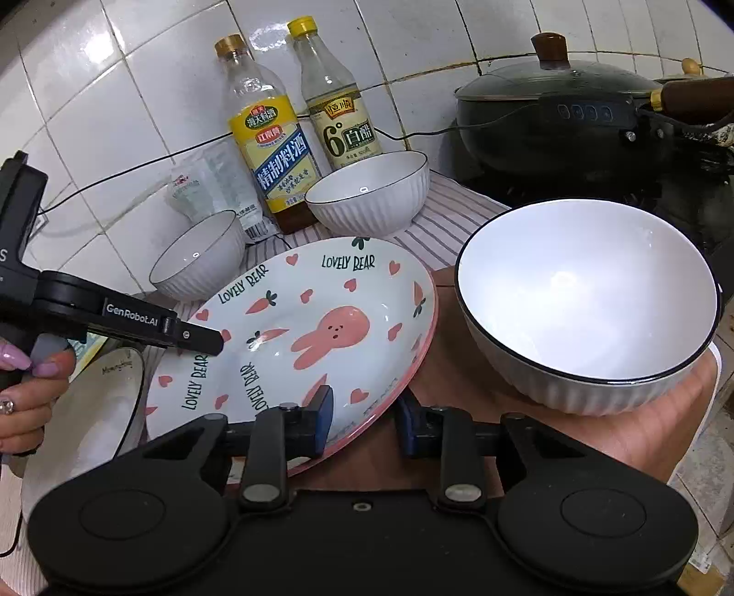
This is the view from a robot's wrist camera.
The range from the camera to the point at (558, 95) is 7.8 inches.
Comparing how far the point at (483, 335) and the point at (415, 474) are from the camera, the farther is the point at (415, 474).
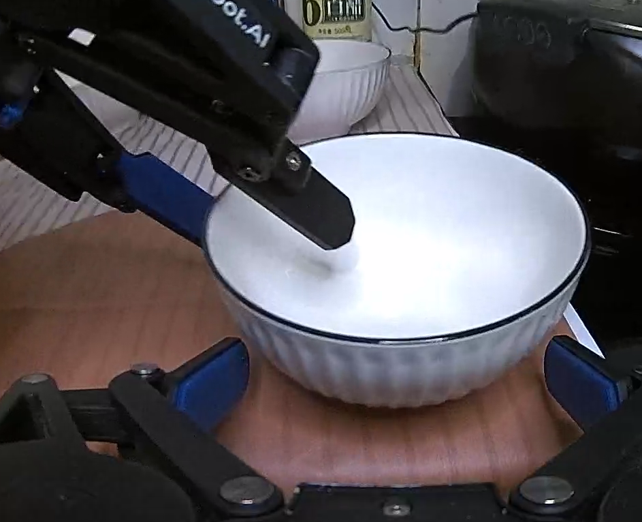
The range from the camera to the point at (84, 304) is 8.9 inches.
Comparing how far the point at (152, 428) and the point at (316, 288) are from the camera, the farther is the point at (316, 288).
